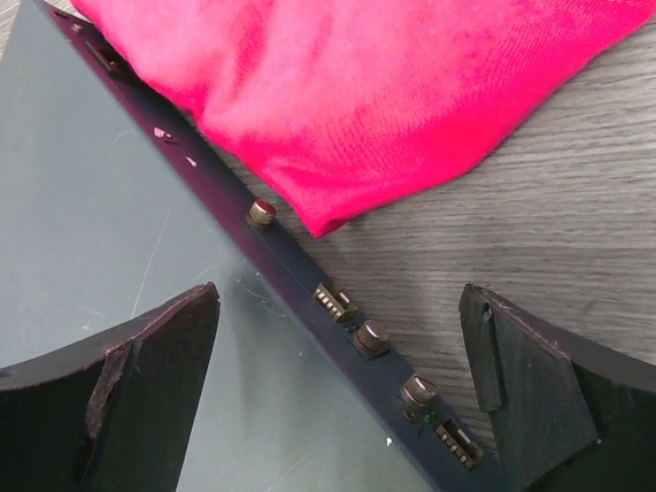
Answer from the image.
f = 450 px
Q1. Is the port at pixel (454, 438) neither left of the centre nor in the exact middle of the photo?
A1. Yes.

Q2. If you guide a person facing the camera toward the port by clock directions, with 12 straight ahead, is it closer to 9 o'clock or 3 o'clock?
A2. 9 o'clock.

